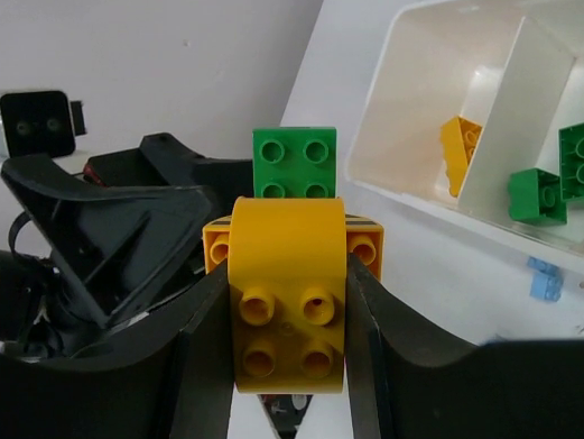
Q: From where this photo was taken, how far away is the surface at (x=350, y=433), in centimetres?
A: 42.4
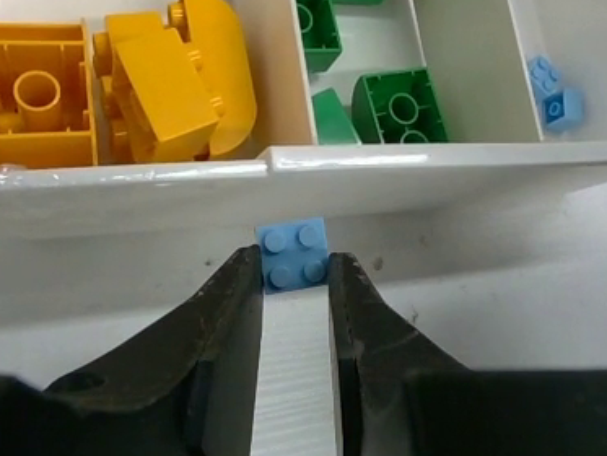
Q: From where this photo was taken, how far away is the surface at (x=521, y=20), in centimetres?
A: 30.8
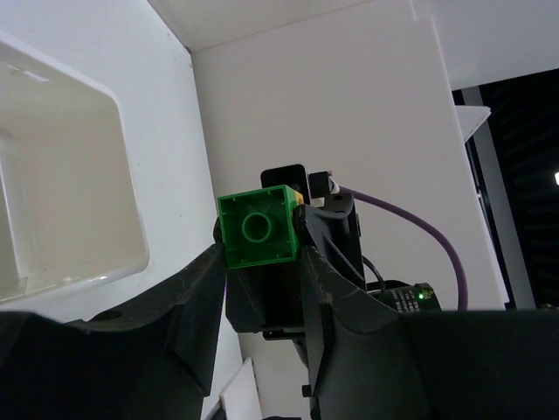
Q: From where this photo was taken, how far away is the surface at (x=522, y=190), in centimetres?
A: 364.1
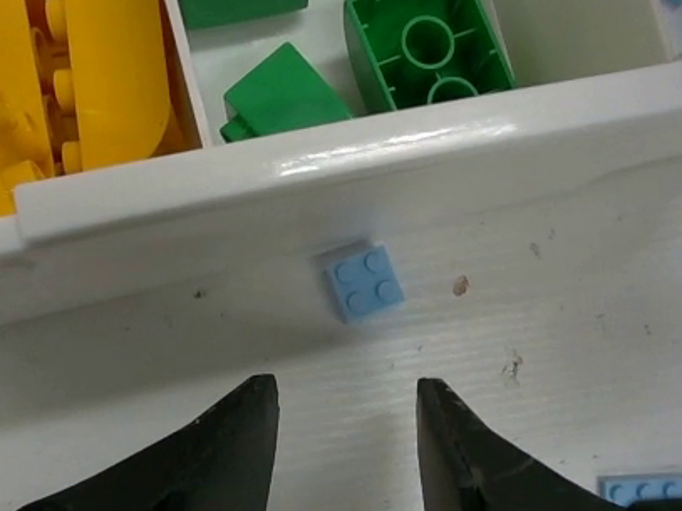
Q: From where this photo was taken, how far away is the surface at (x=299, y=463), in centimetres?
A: 16.7
